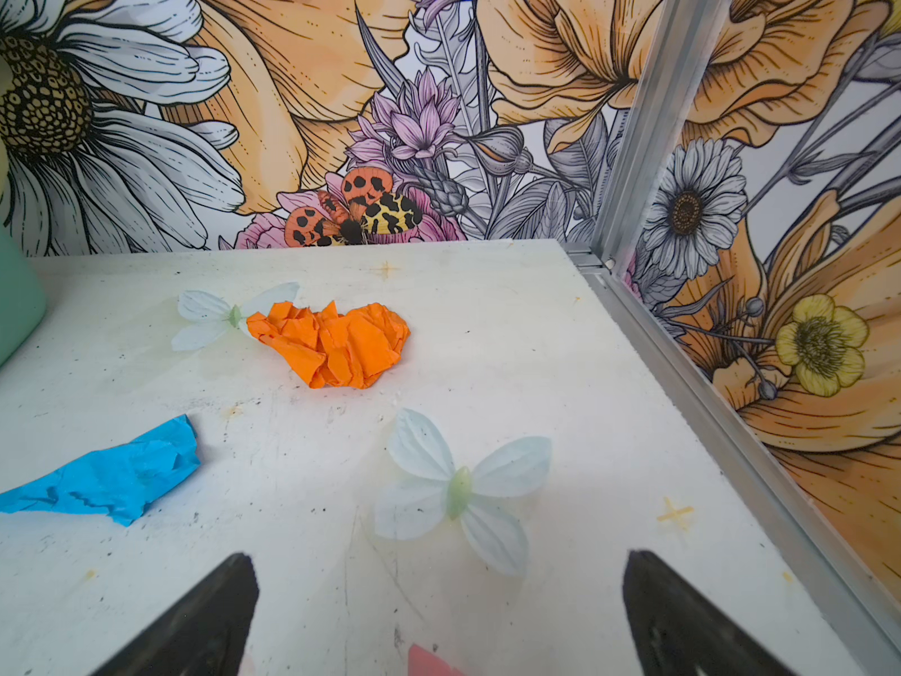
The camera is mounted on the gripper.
Question: To move the orange scrap at (330, 345) onto the spot of the blue scrap at (102, 480) by the shortest path, which way does it go in the image, left or right?
Answer: left

Question: To close the gap between the blue scrap at (102, 480) and the orange scrap at (330, 345) by moving only the orange scrap at (330, 345), which way should the arm slide it in the image, left or right?
Answer: left

